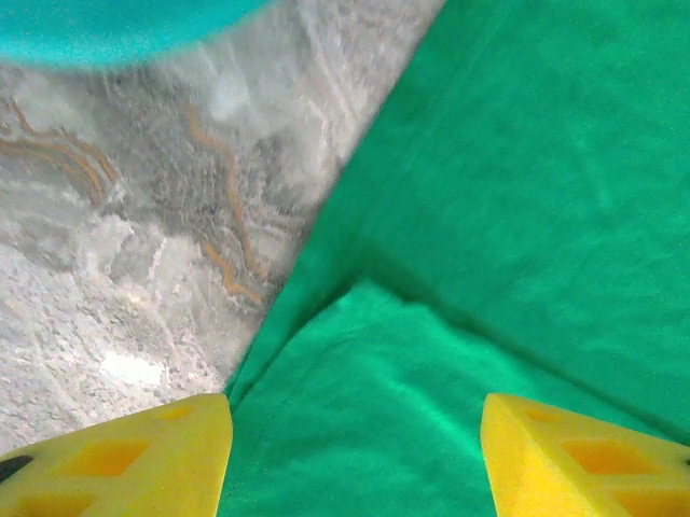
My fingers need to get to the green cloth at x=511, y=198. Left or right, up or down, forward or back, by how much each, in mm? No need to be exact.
Right 58 mm; up 24 mm; forward 83 mm.

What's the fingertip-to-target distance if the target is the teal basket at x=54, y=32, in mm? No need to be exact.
~133 mm.

